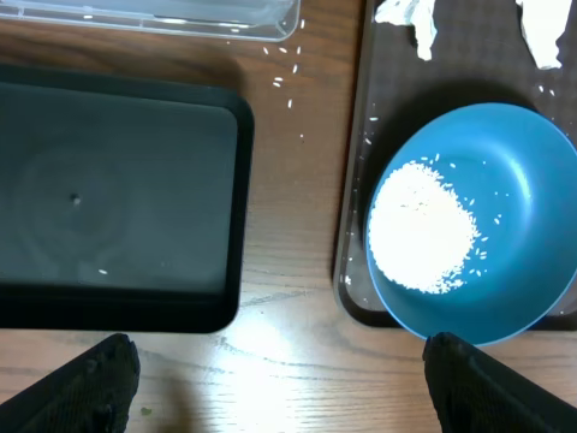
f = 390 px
- the spot at pixel [529, 209] distance to camera: 363 millimetres
- measured depth of the spot at pixel [208, 367]: 347 millimetres
- the spot at pixel [91, 399] observed depth: 73 millimetres
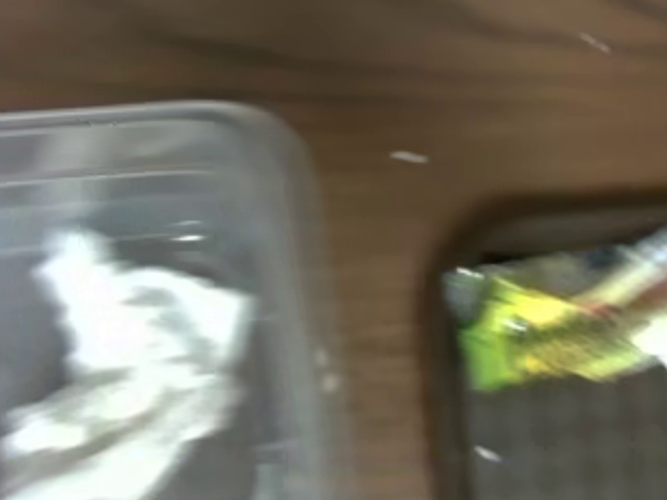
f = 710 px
- the spot at pixel [429, 267] distance to camera: 268 millimetres
- measured depth of the spot at pixel [278, 472]: 249 millimetres
- the spot at pixel [522, 405] observed depth: 259 millimetres
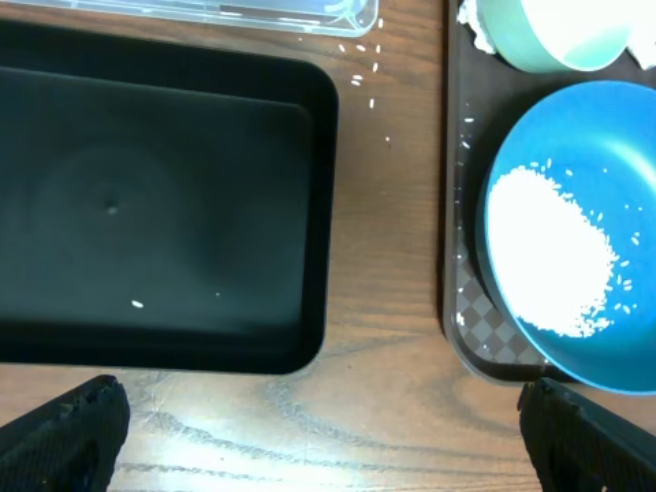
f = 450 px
- the spot at pixel [19, 377] distance to camera: 251 millimetres
- measured depth of the spot at pixel [161, 171]: 280 millimetres
- the spot at pixel [17, 427] observed depth: 69 millimetres
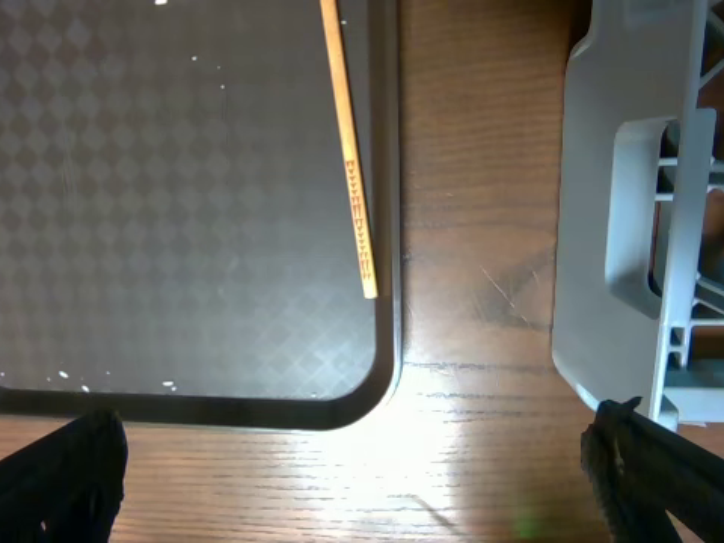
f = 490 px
- the spot at pixel [17, 216] distance to camera: 279 millimetres
- measured depth of the spot at pixel [579, 433]: 275 millimetres
- the spot at pixel [409, 55] observed depth: 238 millimetres
